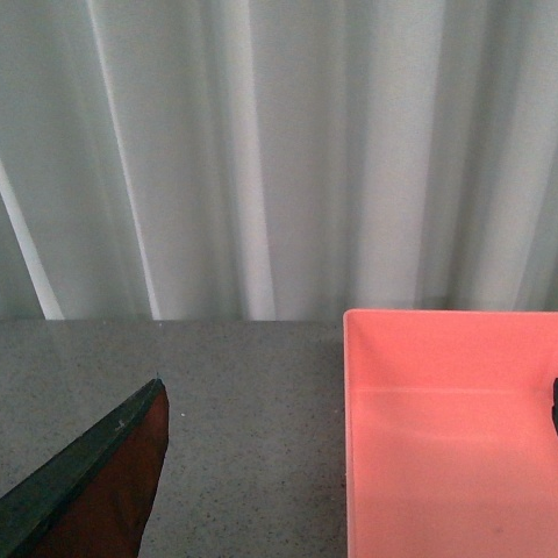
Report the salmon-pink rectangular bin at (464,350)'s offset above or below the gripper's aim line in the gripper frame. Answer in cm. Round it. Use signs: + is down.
25
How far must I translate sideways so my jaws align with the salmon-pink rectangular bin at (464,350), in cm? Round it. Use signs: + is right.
16
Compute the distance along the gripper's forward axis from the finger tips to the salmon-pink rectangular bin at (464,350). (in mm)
333
